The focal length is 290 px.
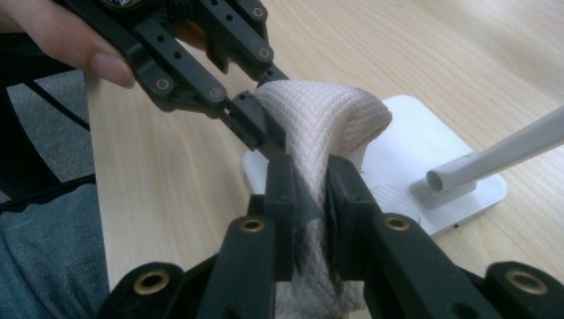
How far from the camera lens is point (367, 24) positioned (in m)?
0.358

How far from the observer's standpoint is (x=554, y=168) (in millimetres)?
236

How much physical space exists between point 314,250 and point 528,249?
20.6cm

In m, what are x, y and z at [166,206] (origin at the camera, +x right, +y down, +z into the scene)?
(-0.090, 0.037, 0.227)

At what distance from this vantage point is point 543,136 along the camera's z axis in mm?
116

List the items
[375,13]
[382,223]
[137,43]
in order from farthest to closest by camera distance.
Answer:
[375,13] → [137,43] → [382,223]

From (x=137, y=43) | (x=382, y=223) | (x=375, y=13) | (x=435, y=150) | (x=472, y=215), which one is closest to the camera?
(x=382, y=223)

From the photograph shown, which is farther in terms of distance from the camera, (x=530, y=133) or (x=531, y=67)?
(x=531, y=67)

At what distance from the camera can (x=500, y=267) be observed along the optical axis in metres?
0.054

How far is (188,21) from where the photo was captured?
0.517 feet

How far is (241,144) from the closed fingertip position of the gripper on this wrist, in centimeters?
15.5

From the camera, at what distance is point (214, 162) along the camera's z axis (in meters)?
0.249

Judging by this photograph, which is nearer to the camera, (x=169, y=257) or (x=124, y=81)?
(x=124, y=81)

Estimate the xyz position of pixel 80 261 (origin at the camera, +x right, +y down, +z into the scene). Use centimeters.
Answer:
(-16.0, 8.1, 22.8)

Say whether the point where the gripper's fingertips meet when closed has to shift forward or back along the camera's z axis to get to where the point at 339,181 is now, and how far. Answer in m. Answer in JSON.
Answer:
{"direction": "back", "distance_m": 0.033}

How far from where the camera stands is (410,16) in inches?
14.43

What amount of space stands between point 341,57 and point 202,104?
23.6 centimetres

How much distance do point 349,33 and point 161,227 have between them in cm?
29.7

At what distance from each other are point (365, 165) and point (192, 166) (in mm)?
143

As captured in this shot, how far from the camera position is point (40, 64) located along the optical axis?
256mm

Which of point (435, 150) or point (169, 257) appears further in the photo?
point (435, 150)

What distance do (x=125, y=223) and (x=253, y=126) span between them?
15.2 cm

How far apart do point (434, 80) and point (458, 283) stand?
0.984 ft

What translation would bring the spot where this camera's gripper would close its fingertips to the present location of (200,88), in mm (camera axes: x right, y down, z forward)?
(-44, -37, 13)

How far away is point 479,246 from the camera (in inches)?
7.95

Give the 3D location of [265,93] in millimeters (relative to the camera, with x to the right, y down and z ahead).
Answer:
(-7, -28, 125)

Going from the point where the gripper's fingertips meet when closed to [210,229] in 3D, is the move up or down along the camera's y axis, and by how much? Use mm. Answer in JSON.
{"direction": "down", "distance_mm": 46}
